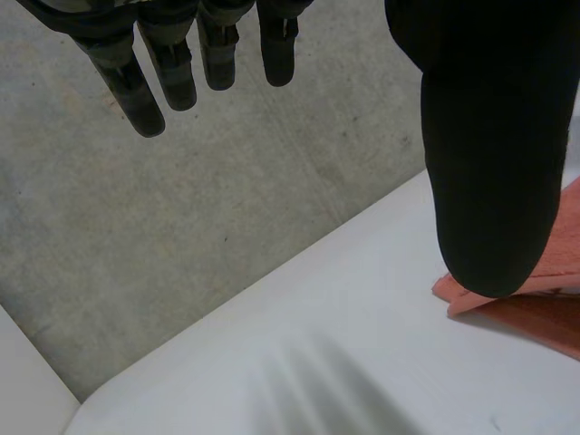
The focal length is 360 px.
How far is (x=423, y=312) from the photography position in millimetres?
326

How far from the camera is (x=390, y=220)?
587 millimetres

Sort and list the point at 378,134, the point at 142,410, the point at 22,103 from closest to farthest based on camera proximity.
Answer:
the point at 142,410 → the point at 22,103 → the point at 378,134

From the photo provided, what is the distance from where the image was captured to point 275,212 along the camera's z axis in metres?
0.683

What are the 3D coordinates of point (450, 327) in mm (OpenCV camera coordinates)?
(130, 87, 288)

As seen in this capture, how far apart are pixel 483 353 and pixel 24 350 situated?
0.641m

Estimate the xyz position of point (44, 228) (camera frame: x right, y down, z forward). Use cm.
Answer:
(-41.0, 1.4, 58.8)

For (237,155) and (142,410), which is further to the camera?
(237,155)

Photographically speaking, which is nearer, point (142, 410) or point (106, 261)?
point (142, 410)

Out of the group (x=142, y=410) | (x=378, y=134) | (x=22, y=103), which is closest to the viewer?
(x=142, y=410)

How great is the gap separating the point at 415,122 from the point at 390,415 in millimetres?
642

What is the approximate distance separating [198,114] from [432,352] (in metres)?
0.544

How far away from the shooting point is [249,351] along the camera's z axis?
438mm

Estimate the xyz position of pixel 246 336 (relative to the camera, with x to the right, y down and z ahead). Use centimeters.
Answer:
(-5.9, 15.6, 47.8)

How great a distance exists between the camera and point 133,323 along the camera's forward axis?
0.629m

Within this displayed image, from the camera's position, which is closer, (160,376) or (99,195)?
(160,376)

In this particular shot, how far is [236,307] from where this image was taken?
1.993 ft

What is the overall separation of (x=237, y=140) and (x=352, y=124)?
23.4 centimetres

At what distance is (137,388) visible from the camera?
524 mm

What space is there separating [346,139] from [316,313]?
400 mm

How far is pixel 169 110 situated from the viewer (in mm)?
624

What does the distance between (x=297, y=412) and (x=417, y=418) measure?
4.20 inches

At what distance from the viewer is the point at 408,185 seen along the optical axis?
714 mm
